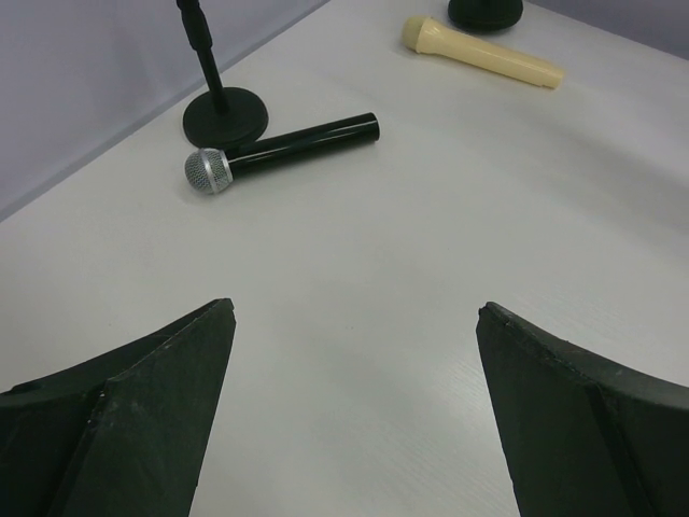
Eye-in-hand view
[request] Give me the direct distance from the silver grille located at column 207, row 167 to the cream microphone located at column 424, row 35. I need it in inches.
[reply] 14.5
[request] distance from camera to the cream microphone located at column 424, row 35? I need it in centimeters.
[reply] 59.3
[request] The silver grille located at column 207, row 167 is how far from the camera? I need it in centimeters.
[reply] 45.3
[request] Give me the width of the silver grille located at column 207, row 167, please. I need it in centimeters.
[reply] 4.8
